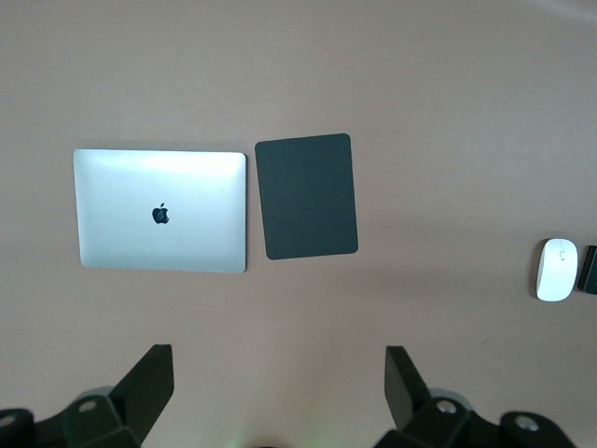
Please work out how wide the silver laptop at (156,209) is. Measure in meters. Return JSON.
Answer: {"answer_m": 0.208}
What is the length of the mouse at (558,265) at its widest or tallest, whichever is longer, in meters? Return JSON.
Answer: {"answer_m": 0.110}
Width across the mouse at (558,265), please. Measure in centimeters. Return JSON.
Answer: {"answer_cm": 6.4}
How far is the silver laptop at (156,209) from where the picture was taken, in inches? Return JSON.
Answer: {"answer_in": 24.8}
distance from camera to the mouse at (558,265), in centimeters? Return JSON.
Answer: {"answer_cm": 61.3}
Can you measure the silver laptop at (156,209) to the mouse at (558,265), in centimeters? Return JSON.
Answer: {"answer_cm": 70.0}
